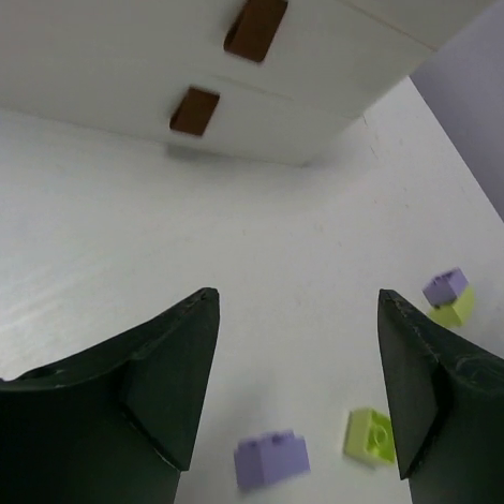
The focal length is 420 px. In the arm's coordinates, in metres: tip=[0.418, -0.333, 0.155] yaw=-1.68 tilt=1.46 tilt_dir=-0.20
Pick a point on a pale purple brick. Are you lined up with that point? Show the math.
Pale purple brick: at (446, 286)
Spot straight below the gripper: (162, 376)
Offset right in the picture ≈ 0.246 m
Offset up in the picture ≈ 0.120 m
Picture right, in the arm's axes = (cos(yaw), sin(yaw)) = (cos(-1.68), sin(-1.68)) = (-0.109, -0.994)
Picture up, in the arm's axes = (-sin(yaw), cos(yaw)) = (0.994, -0.109)
Move = offset right · picture right + offset up · picture up = 0.246 · (-0.109, -0.994) + 0.120 · (0.994, -0.109) = (0.092, -0.258) m
New position = tip + move = (0.418, -0.333) + (0.092, -0.258) = (0.510, -0.591) m
Length of the move = √(0.092² + (-0.258)²) = 0.274 m
Lined up (within 0.02 m)? 0.274 ≥ 0.02, so no
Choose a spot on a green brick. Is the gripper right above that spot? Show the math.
Green brick: at (368, 444)
Spot straight below the gripper: (162, 376)
Offset right in the picture ≈ 0.147 m
Offset up in the picture ≈ -0.027 m
Picture right, in the arm's axes = (cos(yaw), sin(yaw)) = (cos(-1.68), sin(-1.68)) = (-0.109, -0.994)
Picture up, in the arm's axes = (-sin(yaw), cos(yaw)) = (0.994, -0.109)
Move = offset right · picture right + offset up · picture up = 0.147 · (-0.109, -0.994) + (-0.027) · (0.994, -0.109) = (-0.043, -0.143) m
New position = tip + move = (0.418, -0.333) + (-0.043, -0.143) = (0.375, -0.476) m
Length of the move = √((-0.043)² + (-0.143)²) = 0.149 m
Lined up (within 0.02 m)? 0.149 ≥ 0.02, so no
